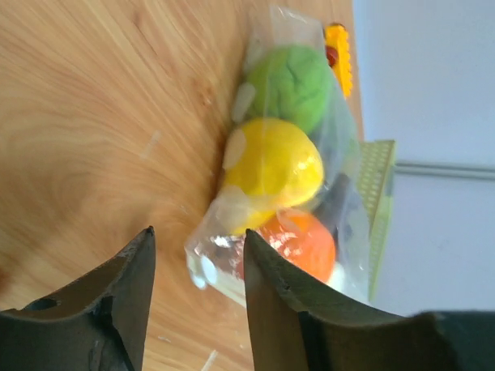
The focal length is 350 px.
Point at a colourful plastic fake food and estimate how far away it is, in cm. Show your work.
Location: (271, 158)
Edges: (220, 191), (312, 143)
Size in pixels = √((312 - 220)² + (191 - 143)²) = 104 px
True size ≈ 7.0 cm
Depth = focal length × true size / size in pixels = 350 × 7.0 / 104 = 23.6 cm
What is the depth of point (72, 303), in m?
0.074
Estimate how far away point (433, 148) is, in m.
0.849
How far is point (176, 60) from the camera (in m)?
0.208
